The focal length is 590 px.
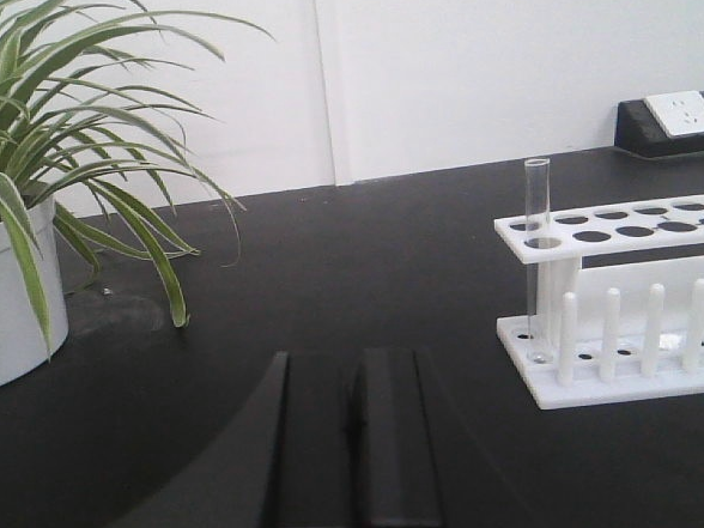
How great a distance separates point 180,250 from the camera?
68.2cm

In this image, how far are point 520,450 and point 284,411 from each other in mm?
287

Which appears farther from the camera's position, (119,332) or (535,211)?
(119,332)

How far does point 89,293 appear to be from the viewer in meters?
0.602

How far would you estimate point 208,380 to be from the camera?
44.1cm

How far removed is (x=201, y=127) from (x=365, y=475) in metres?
0.802

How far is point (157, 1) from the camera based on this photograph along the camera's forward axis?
75.1 centimetres

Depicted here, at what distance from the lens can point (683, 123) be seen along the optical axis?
0.855 metres

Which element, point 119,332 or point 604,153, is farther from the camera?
point 604,153

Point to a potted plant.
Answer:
(26, 188)

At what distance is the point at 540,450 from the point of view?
1.135 ft

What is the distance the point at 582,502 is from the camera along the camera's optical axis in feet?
1.016

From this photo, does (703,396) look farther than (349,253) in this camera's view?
No

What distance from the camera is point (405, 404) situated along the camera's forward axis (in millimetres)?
96

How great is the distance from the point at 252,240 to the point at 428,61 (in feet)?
1.213

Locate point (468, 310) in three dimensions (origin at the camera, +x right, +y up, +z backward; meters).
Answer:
(0.099, -0.040, -0.501)

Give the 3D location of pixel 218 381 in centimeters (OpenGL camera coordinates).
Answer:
(-9.8, -8.7, -43.8)
